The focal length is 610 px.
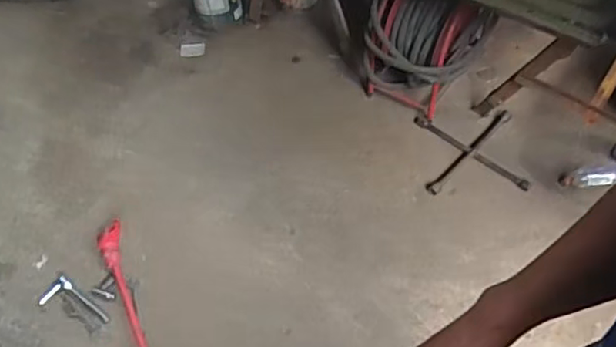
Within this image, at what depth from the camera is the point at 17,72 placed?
2012 millimetres

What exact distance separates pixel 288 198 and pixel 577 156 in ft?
2.62

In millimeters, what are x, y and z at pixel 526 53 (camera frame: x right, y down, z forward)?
(669, -367, 1881)

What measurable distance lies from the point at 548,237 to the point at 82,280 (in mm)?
1181

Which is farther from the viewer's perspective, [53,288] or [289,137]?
[289,137]

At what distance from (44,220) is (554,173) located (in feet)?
4.52

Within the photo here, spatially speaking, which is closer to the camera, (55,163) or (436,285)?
(436,285)

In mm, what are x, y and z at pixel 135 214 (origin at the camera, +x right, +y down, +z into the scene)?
(-459, 110, 1637)

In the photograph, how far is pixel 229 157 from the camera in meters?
1.75

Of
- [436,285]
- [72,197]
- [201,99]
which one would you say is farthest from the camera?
[201,99]

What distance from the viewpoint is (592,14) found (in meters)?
1.21

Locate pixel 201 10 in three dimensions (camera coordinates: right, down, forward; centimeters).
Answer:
(-34.7, -53.0, 199.7)

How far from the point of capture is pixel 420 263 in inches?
60.67

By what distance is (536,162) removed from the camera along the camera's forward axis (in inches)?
65.99

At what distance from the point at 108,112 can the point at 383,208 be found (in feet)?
2.91

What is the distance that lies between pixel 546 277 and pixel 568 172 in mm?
1295

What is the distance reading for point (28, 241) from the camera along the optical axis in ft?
5.27

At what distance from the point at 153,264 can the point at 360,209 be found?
21.76 inches

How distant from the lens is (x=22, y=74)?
200.0 cm

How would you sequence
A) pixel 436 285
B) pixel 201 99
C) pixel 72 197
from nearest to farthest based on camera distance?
pixel 436 285 → pixel 72 197 → pixel 201 99

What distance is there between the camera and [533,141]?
1716 millimetres

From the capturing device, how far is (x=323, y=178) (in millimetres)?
1686
